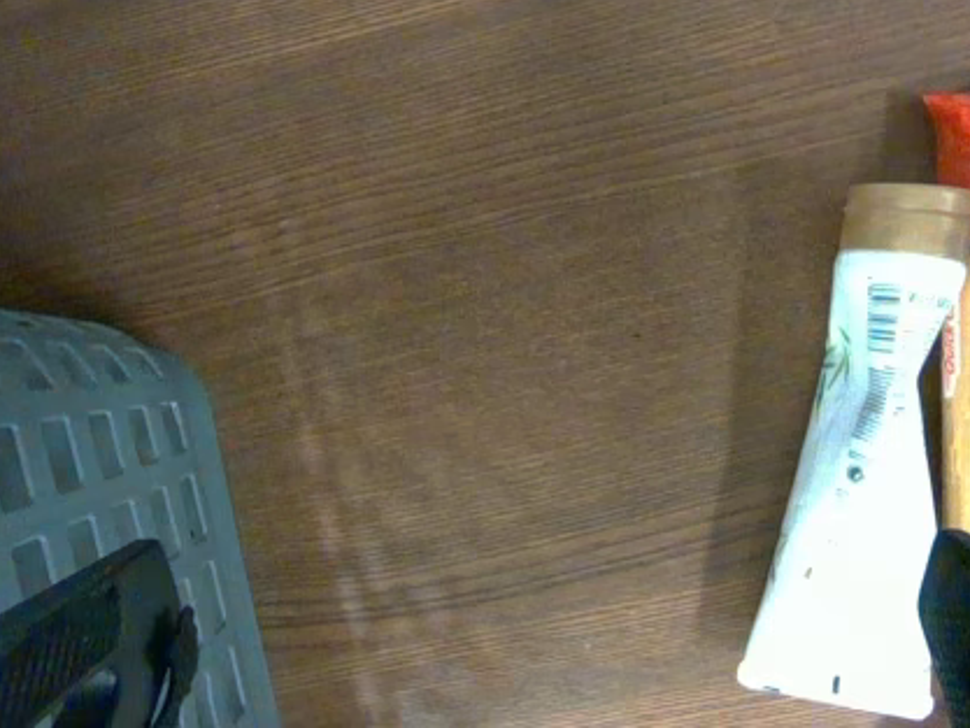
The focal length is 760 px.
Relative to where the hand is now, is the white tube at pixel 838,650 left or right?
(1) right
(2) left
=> 1
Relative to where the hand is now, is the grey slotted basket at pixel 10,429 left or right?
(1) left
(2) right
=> 1
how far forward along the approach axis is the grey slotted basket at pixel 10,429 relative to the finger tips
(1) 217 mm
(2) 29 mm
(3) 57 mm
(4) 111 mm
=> 4
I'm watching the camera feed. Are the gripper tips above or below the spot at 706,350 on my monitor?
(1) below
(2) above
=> 1
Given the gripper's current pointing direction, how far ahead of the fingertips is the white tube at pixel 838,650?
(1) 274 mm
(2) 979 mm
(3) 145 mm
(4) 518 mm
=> 3
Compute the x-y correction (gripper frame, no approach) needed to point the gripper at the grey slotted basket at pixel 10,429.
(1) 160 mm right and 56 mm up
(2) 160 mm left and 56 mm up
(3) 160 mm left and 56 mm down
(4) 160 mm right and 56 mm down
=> 3
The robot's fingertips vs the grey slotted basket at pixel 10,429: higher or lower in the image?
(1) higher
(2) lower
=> 2
